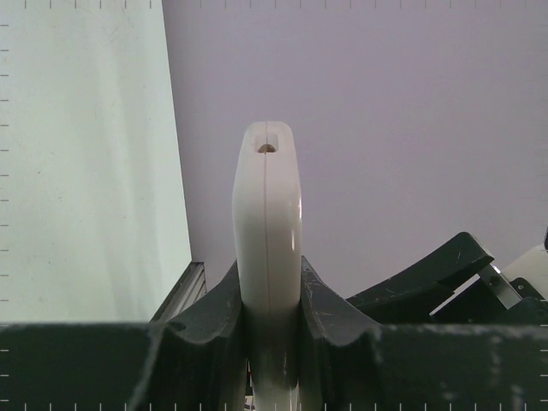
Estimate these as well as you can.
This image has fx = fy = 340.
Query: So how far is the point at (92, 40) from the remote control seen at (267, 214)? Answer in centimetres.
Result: 39.9
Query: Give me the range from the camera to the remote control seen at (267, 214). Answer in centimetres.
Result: 8.5
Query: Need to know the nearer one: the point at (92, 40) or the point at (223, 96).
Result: point at (92, 40)
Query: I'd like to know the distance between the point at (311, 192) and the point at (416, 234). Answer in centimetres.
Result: 26.4
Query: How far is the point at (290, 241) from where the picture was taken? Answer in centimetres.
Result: 8.9
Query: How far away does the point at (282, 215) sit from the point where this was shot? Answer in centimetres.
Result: 8.6
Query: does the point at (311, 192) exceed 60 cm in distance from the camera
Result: yes
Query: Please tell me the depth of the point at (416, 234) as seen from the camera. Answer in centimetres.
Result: 76.8
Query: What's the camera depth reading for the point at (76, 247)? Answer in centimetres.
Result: 32.8
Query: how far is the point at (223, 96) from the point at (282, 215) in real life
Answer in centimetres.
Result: 67.9
